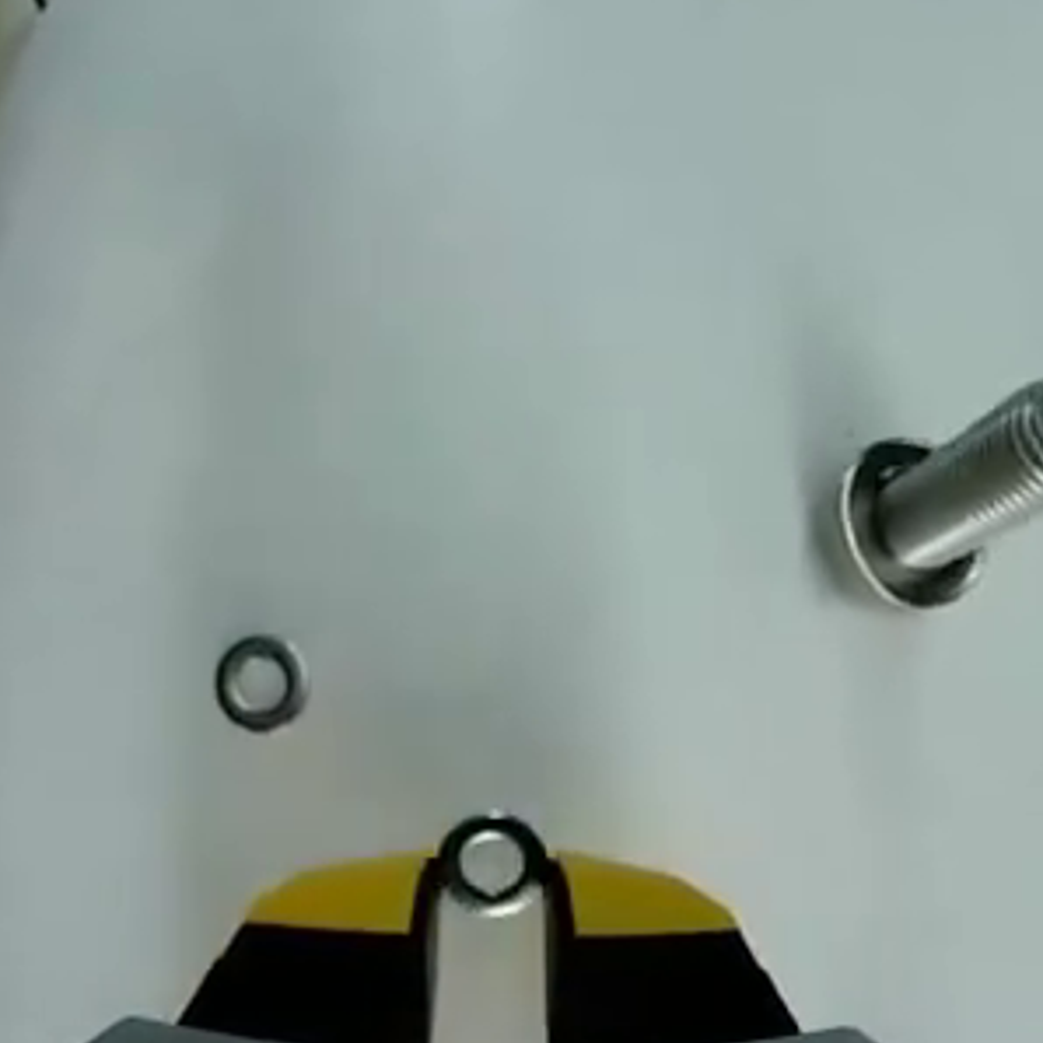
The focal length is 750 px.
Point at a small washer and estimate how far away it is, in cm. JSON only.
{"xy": [260, 677], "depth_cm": 14.0}
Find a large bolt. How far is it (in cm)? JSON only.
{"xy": [918, 505], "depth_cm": 11.3}
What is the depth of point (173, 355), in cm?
16.0
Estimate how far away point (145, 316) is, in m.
0.164
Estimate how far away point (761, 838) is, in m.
0.128
